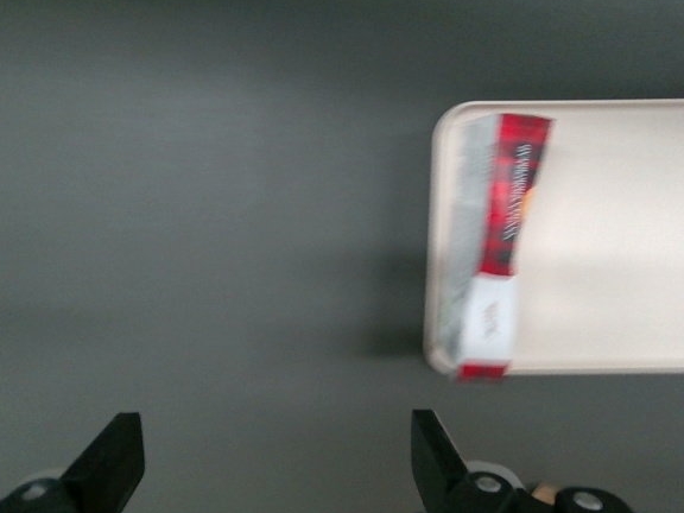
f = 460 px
Where's the tray near (613, 238) relative to the claw, left or right? Reply in plain English. Answer: The tray near (613, 238) lies to the gripper's right.
Where's the red cookie box near (499, 242) relative to the claw, left or right? Reply in plain English. Answer: The red cookie box near (499, 242) lies to the gripper's right.
Homework: in the wrist camera image, how far above or below the gripper axis is the tray near (613, 238)? Reply in plain English. Answer: Looking through the wrist camera, the vertical separation between the gripper's forward line and the tray near (613, 238) is 3.2 cm up.
How much further along its pointing direction must the tool tip go to reach the level of the red cookie box near (499, 242)? Reply in plain English. Answer: In the pointing direction, the distance still to close between the jaws and the red cookie box near (499, 242) is 21.5 cm.
